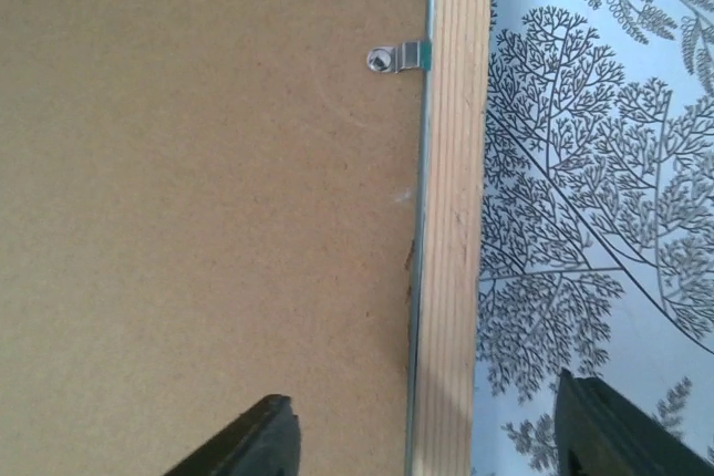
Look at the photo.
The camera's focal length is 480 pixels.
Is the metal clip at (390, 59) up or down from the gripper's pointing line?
up

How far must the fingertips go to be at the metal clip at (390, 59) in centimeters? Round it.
10

